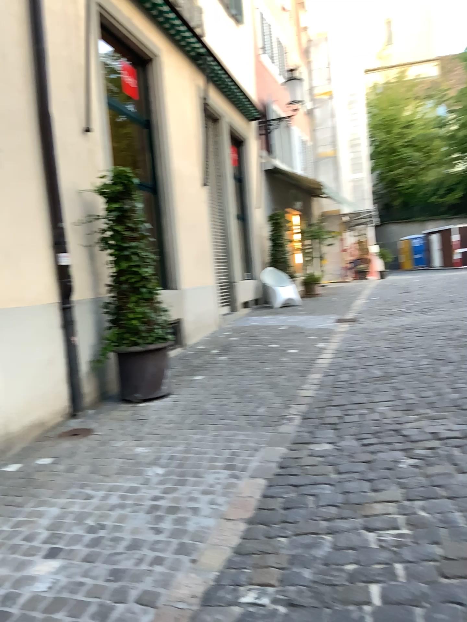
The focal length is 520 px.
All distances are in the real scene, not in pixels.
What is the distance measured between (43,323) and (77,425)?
870 millimetres

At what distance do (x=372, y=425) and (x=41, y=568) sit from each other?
7.53 feet

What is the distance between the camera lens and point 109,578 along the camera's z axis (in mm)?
2232

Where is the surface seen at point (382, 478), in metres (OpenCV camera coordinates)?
(0.82, 0.96, 2.84)

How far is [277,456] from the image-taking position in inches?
131

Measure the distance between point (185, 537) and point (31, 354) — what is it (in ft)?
6.78

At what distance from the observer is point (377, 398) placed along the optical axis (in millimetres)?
4223

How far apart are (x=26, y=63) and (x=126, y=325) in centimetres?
231

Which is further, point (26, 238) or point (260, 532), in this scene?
point (26, 238)

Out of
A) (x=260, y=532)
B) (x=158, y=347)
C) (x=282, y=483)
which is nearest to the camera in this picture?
(x=260, y=532)

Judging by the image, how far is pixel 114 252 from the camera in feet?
15.8

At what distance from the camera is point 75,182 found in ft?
15.4

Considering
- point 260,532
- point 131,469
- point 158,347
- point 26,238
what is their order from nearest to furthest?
point 260,532
point 131,469
point 26,238
point 158,347

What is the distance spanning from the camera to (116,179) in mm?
4809

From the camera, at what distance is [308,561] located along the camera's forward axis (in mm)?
2199

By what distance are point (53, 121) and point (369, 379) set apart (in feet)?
11.6

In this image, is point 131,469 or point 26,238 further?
point 26,238

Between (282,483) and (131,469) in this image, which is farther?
(131,469)

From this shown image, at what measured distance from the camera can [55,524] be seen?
2729 millimetres

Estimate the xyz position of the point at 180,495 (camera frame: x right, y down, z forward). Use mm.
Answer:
(-295, 1077, 2918)

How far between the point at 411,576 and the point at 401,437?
4.71 feet

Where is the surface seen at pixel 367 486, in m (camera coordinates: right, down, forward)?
(0.72, 0.97, 2.78)

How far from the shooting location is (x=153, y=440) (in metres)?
3.81
